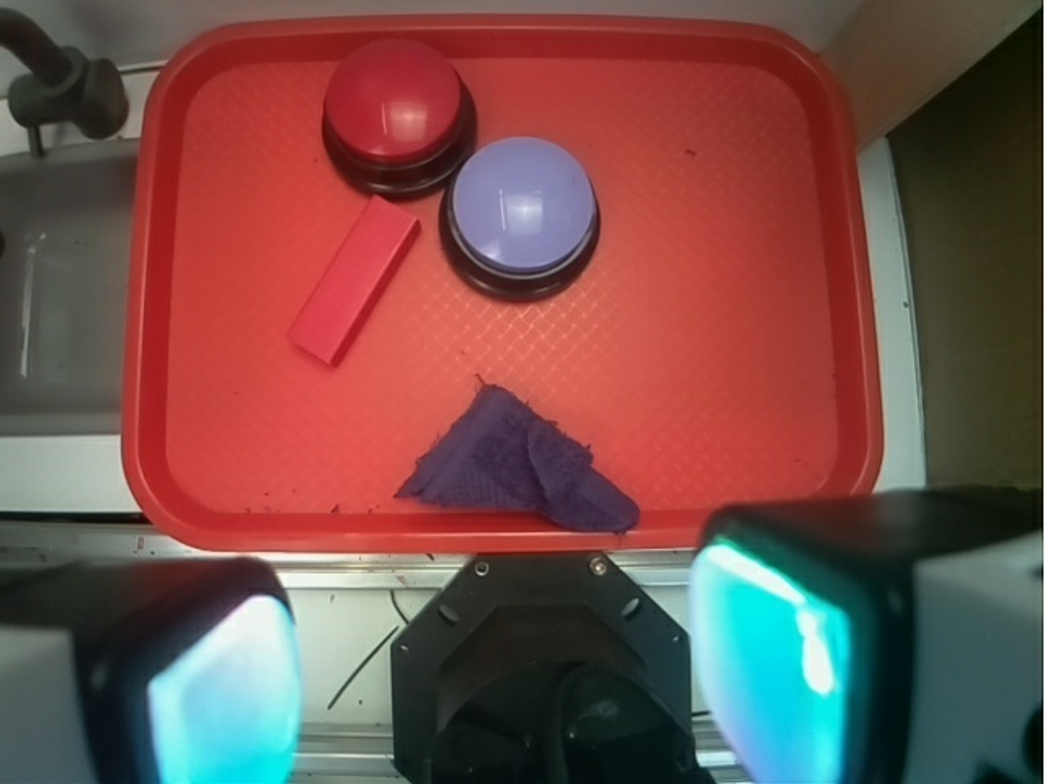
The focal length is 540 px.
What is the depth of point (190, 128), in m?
0.322
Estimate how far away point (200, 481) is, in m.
0.302
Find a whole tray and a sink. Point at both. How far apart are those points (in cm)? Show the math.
Whole tray: pixel (751, 327), depth ~ 31.5 cm
Sink: pixel (57, 312), depth ~ 31.4 cm
Offset across the image ~ 42.3 cm
Depth offset = 31.5 - 31.4 = 0.1 cm
Straight-line distance = sqrt(offset across the image**2 + depth offset**2) = sqrt(42.3**2 + 0.1**2) = 42.3 cm
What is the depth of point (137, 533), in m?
0.302
